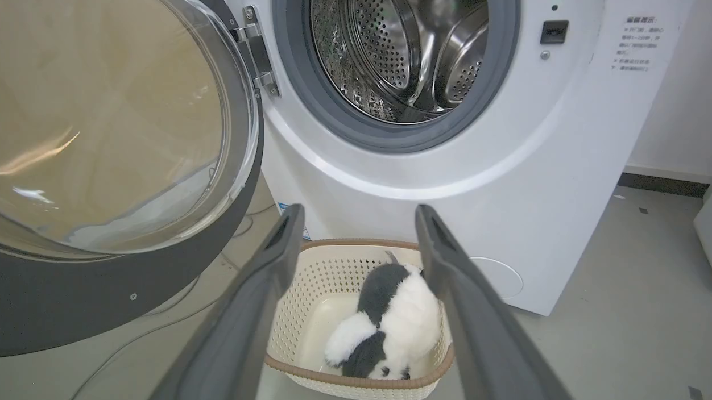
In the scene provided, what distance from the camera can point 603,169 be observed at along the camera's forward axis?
0.309 metres

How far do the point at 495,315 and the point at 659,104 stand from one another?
89.7 cm

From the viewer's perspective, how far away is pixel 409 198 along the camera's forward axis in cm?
47.5

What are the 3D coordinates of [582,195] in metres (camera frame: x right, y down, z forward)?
(0.278, -0.005, 0.338)

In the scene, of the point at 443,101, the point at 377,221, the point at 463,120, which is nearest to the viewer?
the point at 463,120

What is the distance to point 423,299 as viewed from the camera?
441 millimetres

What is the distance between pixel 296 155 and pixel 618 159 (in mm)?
478

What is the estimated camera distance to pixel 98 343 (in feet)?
2.002

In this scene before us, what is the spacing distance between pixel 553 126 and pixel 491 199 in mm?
125

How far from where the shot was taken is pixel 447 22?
62.2cm

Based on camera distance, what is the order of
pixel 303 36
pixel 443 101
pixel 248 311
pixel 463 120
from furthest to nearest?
pixel 443 101, pixel 303 36, pixel 463 120, pixel 248 311

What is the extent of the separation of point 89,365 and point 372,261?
2.122 ft

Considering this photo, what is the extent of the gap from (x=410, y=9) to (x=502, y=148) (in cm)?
47.3

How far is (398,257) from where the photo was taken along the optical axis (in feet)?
1.695

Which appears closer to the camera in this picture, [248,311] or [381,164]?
[248,311]

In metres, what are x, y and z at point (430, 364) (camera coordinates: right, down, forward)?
(0.111, 0.246, 0.418)

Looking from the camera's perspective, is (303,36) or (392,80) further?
(392,80)

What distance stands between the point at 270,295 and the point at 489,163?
37.9 cm

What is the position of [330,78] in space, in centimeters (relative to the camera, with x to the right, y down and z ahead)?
(-4.8, -22.6, 51.5)

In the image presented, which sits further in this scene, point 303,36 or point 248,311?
point 303,36

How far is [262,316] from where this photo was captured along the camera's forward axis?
0.072 metres

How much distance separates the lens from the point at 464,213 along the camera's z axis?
43.8cm

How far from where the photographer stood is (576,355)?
0.462 metres
